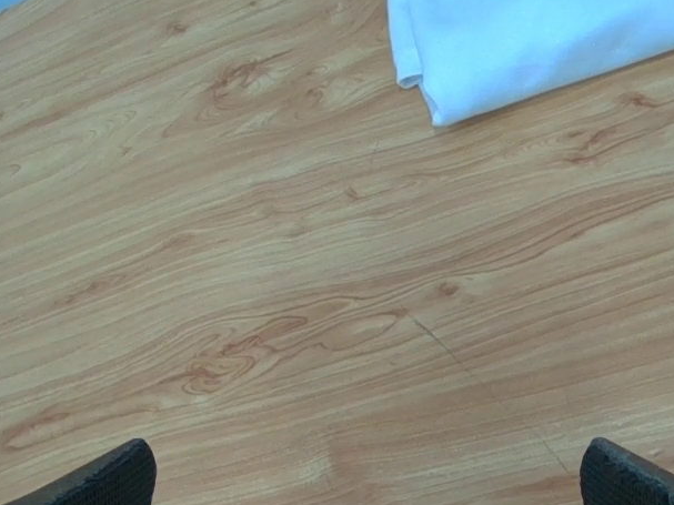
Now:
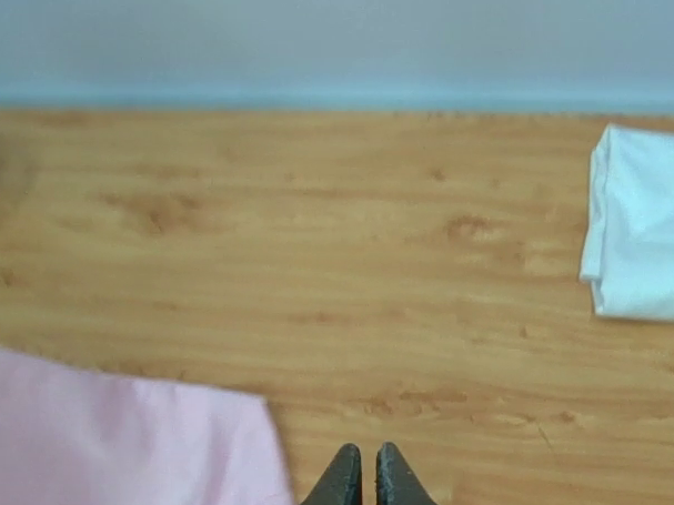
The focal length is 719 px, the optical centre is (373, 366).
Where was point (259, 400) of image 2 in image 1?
[51, 431]
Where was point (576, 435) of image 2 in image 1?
[469, 310]
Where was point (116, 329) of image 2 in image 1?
out of view
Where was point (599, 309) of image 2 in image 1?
[436, 118]
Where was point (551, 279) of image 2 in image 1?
[366, 104]
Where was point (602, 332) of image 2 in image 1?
[457, 148]
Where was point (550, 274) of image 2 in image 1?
[362, 98]
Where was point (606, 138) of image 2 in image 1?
out of view
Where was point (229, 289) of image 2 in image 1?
out of view
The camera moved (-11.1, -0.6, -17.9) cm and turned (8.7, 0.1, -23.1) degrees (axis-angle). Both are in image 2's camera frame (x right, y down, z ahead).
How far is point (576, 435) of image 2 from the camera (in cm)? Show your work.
Match in image 1: (469, 310)
Lens distortion: small
Without the rotation = (469, 310) rotated by (-8.7, -0.1, 23.1) degrees = (461, 459)
Parallax in x = 461 - 576 = -115 px
Pixels from centre = 461 - 373 = 88 px
Depth = (focal length * move right - pixels from centre * move ahead) / parallax = (719 * (-11.1) - 88 * (-17.9)) / (-115) = (-7980.9 - (-1575.2)) / (-115) = -6405.7 / (-115) = 55.7 cm
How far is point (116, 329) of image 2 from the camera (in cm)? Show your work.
Match in image 1: out of view, so can't triangulate
Estimated depth: about 65.9 cm
